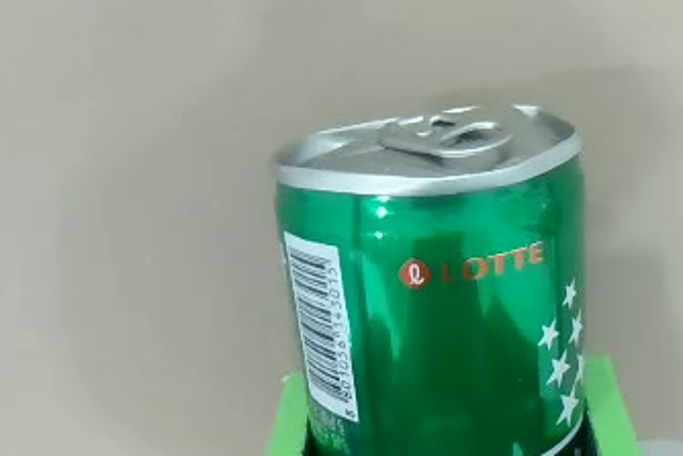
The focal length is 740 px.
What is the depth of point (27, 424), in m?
0.180
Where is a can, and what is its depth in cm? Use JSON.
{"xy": [432, 230], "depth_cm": 9.8}
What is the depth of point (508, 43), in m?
0.155
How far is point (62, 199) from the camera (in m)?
0.161
